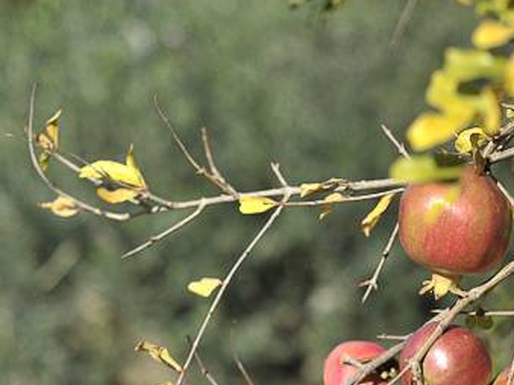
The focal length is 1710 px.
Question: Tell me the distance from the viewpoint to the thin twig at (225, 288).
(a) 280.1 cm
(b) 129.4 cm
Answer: (b)

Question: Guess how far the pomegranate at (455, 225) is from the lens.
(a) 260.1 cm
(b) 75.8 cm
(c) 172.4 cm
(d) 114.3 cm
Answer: (d)

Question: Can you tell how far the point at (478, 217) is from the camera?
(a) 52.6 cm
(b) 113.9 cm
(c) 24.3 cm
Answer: (b)

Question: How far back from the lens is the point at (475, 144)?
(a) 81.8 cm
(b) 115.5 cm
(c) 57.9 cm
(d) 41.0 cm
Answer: (b)

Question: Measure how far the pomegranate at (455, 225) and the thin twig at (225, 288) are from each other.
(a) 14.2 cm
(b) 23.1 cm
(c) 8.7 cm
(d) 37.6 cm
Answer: (b)

